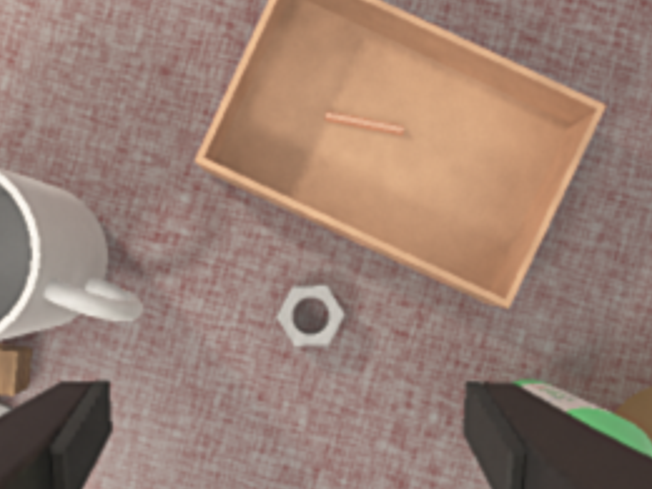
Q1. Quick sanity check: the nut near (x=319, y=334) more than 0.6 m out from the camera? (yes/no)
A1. no

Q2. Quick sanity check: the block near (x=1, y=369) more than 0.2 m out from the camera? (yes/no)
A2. yes

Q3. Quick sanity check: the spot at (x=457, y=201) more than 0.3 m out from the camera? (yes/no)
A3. yes

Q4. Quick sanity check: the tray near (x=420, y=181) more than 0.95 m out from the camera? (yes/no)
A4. no

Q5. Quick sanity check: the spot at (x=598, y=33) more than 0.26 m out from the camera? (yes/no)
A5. yes

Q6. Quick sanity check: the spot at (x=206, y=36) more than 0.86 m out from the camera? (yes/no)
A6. no

